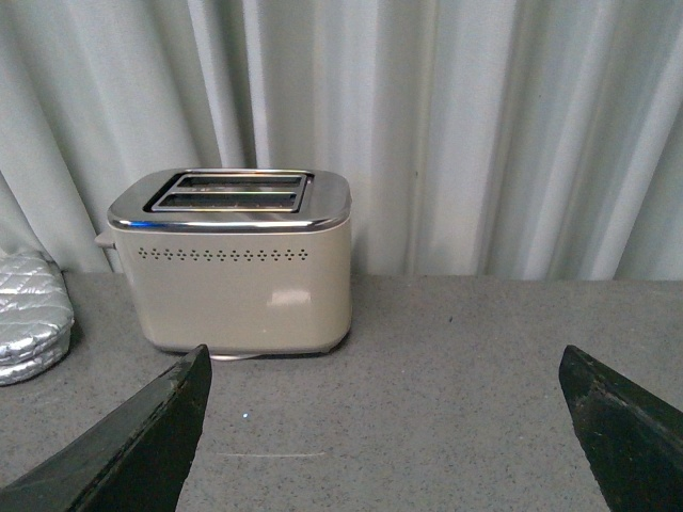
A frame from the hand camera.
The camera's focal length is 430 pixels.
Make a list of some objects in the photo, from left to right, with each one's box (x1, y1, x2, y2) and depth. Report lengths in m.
white curtain: [0, 0, 683, 279], 0.593 m
silver foil bag: [0, 252, 74, 385], 0.501 m
beige toaster: [98, 169, 351, 355], 0.424 m

